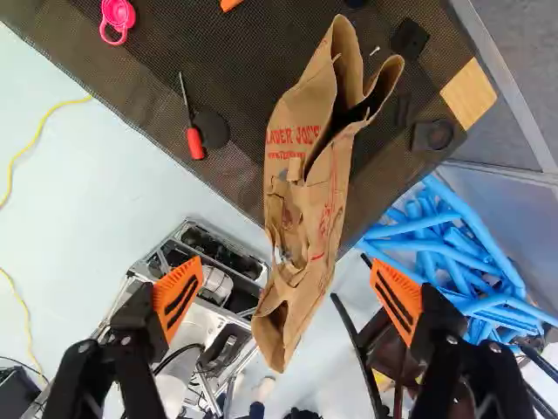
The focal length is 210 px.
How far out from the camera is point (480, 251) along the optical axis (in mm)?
1224

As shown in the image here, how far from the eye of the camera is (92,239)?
1192 millimetres

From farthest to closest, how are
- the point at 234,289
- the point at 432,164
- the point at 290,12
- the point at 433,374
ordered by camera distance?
the point at 234,289, the point at 432,164, the point at 290,12, the point at 433,374

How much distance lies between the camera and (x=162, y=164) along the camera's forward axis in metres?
1.083

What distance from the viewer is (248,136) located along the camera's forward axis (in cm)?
46.6

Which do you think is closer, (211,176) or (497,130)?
(211,176)

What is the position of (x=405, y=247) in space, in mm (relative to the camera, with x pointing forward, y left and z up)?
(1176, -672, -162)

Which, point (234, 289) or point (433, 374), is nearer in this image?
point (433, 374)

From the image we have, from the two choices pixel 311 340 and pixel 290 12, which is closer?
pixel 290 12

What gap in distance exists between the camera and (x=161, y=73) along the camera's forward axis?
0.412m

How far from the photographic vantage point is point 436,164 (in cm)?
51.1

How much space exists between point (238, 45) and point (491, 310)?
1801mm

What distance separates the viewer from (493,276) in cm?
138.1

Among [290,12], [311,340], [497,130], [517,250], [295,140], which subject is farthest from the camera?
[311,340]

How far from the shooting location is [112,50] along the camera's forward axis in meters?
0.392

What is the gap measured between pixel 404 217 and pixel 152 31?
130.6 centimetres

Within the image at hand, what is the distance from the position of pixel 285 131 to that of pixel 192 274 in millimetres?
281

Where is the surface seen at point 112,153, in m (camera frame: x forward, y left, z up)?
(1.039, 0.891, 0.334)

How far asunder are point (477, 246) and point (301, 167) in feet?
5.063

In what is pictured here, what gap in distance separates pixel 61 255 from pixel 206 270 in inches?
43.88

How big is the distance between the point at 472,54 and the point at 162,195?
132.2 centimetres

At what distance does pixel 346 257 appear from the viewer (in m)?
1.384

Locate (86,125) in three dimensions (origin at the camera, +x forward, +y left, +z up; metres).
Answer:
(0.981, 0.975, 0.455)
